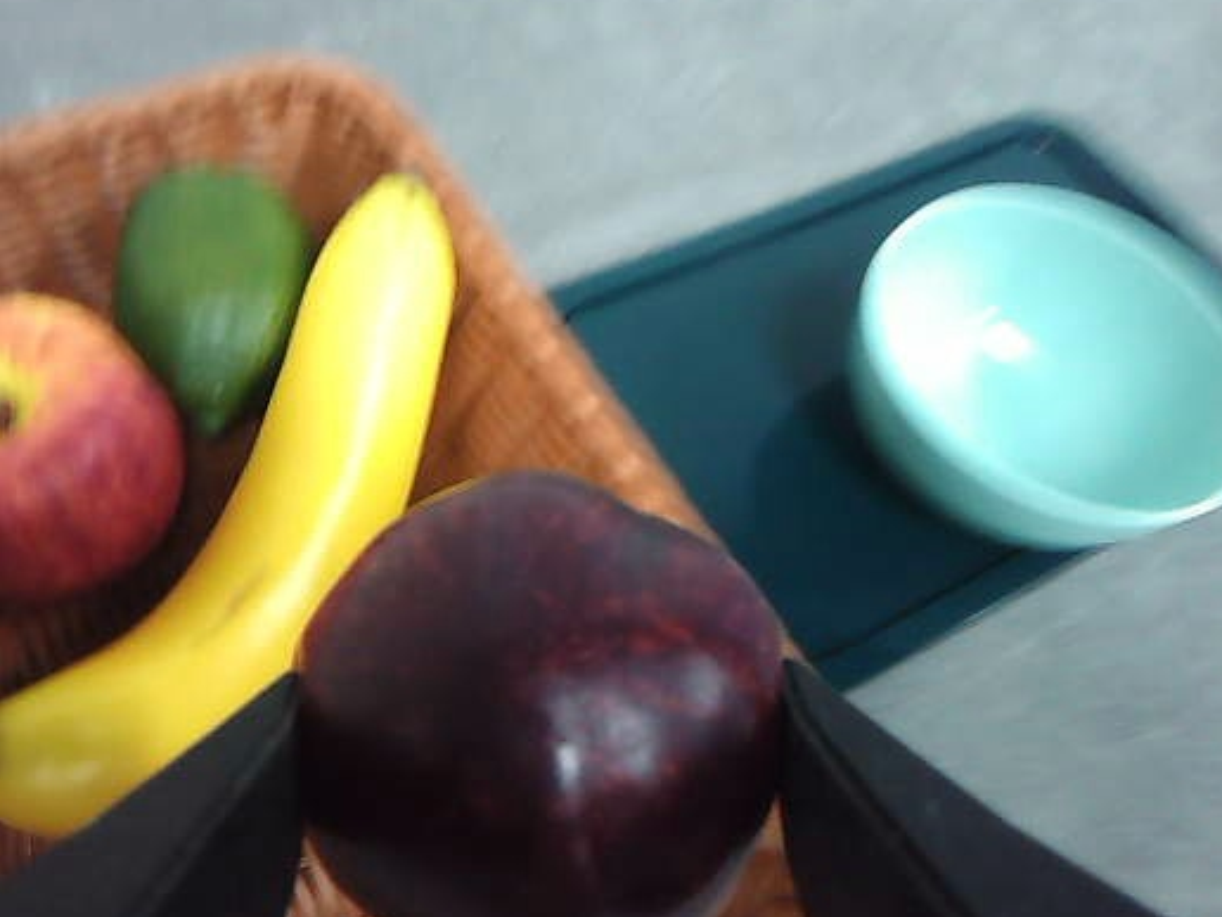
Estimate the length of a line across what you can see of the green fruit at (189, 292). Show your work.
Physical span ≈ 4.7 cm
Endpoints: (116, 270), (290, 324)
Apparent span = √((290 − 116)² + (324 − 270)²) = 182 px
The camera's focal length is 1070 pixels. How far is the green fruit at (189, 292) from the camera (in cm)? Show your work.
Distance = focal length × physical span / apparent span = 1070 × 4.7 / 182 = 27.6 cm
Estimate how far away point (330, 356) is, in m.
0.279
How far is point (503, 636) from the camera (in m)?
0.106
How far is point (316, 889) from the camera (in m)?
0.259
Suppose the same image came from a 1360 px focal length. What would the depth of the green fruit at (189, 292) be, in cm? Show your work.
Distance = focal length × physical span / apparent span = 1360 × 4.7 / 182 = 35.1 cm
